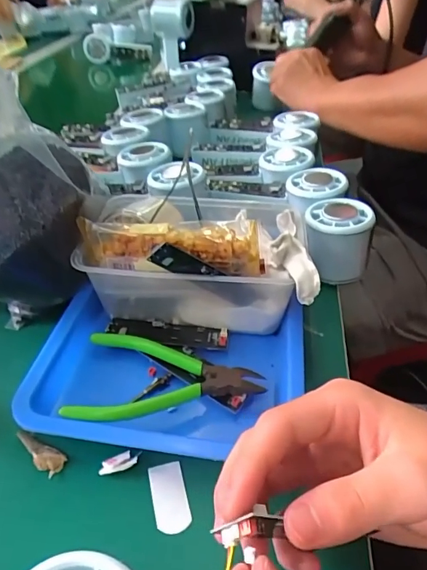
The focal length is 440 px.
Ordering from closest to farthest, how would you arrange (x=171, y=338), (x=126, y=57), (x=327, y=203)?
(x=171, y=338) → (x=327, y=203) → (x=126, y=57)

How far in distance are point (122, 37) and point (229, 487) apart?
112.8cm

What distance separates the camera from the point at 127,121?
0.549 m

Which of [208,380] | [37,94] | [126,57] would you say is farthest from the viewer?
[37,94]

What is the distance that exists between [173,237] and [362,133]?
35.2 centimetres

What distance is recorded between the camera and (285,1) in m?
1.283

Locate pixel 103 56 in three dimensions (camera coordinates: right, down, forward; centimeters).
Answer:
(-25.8, -53.5, 104.1)

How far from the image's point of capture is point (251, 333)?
13.47 inches

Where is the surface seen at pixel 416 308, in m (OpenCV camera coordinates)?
(0.286, 0.033, 0.627)

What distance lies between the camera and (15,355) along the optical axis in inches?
13.10

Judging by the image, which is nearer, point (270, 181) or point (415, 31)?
point (270, 181)

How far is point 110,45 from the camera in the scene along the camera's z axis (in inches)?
40.11

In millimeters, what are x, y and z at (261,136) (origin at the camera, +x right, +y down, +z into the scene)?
(63, -193, 579)

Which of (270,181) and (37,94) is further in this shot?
(37,94)

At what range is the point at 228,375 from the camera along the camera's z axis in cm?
29.3

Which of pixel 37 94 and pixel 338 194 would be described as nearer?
pixel 338 194

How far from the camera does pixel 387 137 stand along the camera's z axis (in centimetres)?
50.5

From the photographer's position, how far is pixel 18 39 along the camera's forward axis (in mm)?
1245

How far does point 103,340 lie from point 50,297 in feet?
0.186

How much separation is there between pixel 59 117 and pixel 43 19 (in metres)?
0.324

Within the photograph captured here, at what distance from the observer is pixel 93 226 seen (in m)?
0.312

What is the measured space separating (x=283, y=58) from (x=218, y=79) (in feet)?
0.341

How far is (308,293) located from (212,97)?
1.425ft
